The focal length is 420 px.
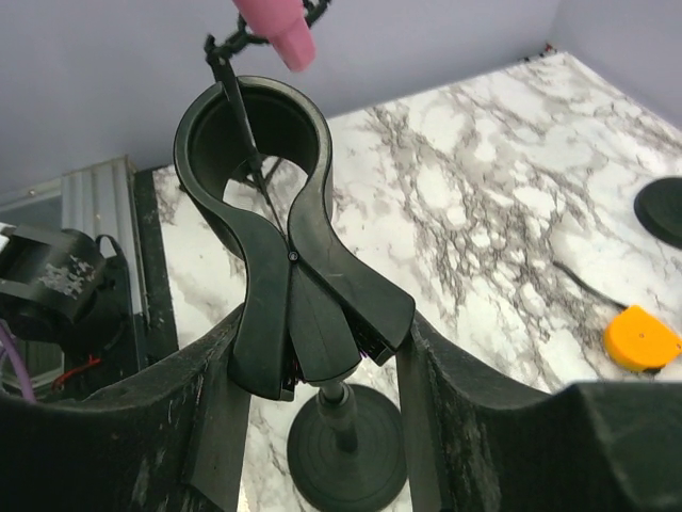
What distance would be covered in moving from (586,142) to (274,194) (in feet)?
1.433

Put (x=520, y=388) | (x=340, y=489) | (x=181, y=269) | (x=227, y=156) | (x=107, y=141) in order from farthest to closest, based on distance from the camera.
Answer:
(x=107, y=141), (x=181, y=269), (x=340, y=489), (x=227, y=156), (x=520, y=388)

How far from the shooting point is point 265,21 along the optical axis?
0.718ft

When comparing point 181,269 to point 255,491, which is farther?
point 181,269

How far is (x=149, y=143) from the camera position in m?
0.620

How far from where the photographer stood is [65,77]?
512mm

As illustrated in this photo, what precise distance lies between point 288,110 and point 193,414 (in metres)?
0.095

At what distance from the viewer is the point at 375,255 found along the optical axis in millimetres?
489

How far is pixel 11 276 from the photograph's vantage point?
326mm

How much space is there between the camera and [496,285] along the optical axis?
456 mm

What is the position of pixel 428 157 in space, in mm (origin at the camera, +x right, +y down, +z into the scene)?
(118, -139, 578)

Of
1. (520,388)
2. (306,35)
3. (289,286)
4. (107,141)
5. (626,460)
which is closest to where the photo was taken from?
(626,460)

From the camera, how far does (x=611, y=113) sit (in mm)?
607

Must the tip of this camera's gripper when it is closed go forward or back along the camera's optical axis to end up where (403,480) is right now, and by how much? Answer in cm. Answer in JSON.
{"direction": "forward", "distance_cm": 19.9}

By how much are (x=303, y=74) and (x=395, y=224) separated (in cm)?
28.6

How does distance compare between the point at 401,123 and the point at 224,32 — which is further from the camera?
the point at 401,123

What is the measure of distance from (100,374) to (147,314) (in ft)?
0.256

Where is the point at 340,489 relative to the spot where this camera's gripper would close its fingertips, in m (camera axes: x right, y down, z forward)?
(0.003, 0.171, 0.194)

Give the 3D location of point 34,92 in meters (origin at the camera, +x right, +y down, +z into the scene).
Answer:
(-0.383, -0.206, 0.513)

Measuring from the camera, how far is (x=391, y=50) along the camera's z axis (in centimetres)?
64.7

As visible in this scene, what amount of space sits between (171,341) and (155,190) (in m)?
0.241

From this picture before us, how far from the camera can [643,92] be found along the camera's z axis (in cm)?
61.8

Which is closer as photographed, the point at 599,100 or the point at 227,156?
the point at 227,156

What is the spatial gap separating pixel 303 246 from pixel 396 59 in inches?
25.17

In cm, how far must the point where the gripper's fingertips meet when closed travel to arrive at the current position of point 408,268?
33.7

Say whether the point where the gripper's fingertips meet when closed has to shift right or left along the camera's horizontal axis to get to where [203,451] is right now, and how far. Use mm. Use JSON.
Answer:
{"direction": "left", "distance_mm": 21}

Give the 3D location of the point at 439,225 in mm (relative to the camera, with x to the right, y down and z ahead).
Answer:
(116, -40, 508)
